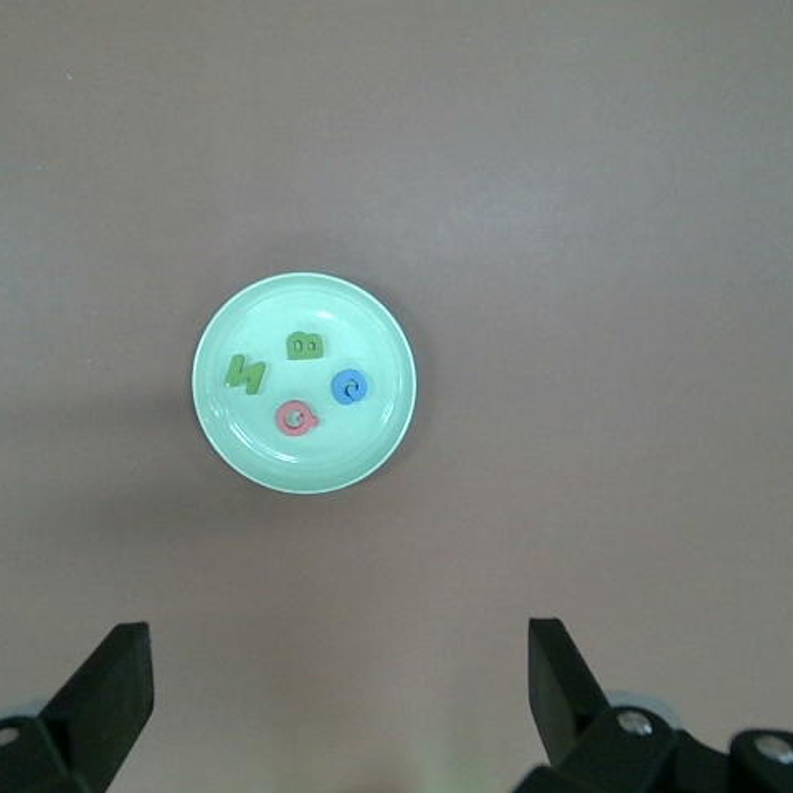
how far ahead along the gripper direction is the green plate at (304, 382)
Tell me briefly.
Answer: The green plate at (304, 382) is 17.0in ahead.
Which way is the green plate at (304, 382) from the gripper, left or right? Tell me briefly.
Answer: Left, no doubt.
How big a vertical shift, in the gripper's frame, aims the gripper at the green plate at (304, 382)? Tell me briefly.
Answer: Offset is 1.0in up.
